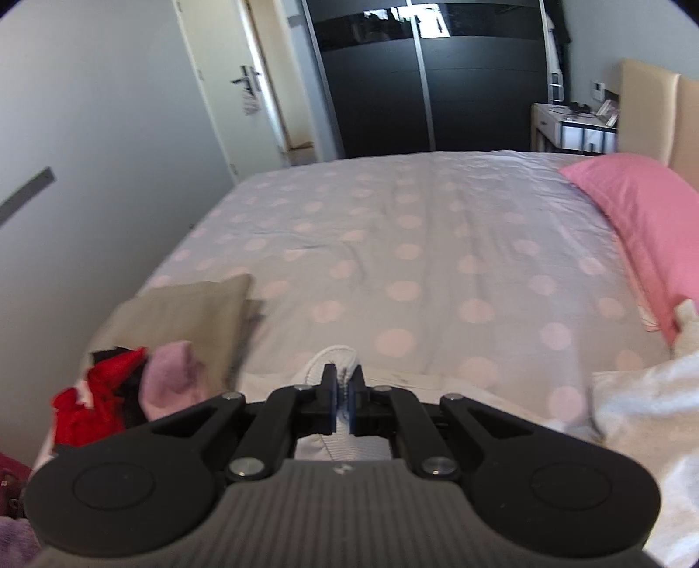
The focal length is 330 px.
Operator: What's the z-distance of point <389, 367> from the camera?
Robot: Roughly 0.598 meters.
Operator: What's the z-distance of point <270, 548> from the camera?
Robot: Roughly 0.037 meters.
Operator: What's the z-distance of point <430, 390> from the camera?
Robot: Roughly 0.540 meters.
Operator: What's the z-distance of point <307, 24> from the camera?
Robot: Roughly 1.595 meters.
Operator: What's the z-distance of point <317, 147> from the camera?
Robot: Roughly 2.201 meters.
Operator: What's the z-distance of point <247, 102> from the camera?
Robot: Roughly 1.837 meters.
